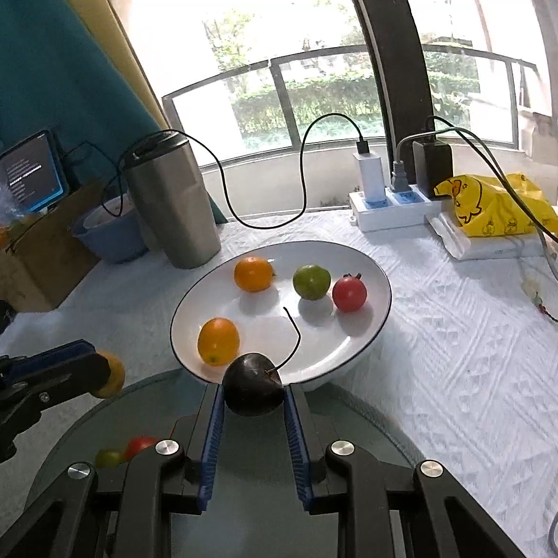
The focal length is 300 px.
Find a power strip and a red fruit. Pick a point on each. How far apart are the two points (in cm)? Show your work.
Power strip: at (392, 208), depth ≈ 29.8 cm
Red fruit: at (349, 294), depth ≈ 21.6 cm
Gap across the image ≈ 13.8 cm
Depth gap = 29.8 - 21.6 = 8.2 cm
Total distance = √(gap across the image² + depth gap²) = √(13.8² + 8.2²) = 16.1 cm
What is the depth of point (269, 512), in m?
0.138
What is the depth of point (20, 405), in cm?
9.1
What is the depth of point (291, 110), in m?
1.505
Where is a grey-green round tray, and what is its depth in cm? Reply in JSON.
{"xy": [353, 412], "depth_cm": 17.0}
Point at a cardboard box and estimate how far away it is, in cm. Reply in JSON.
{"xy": [34, 268], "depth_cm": 36.1}
